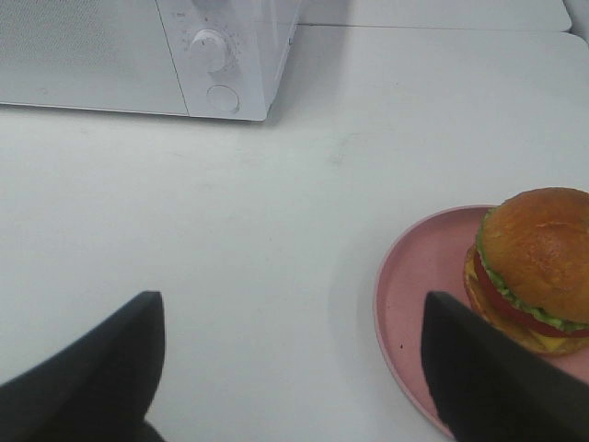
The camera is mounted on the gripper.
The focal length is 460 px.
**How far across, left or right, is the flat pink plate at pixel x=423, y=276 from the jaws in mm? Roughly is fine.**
Right 117 mm

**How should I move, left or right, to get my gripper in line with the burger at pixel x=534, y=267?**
Right

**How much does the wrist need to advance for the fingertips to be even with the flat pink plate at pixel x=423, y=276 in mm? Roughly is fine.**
~245 mm

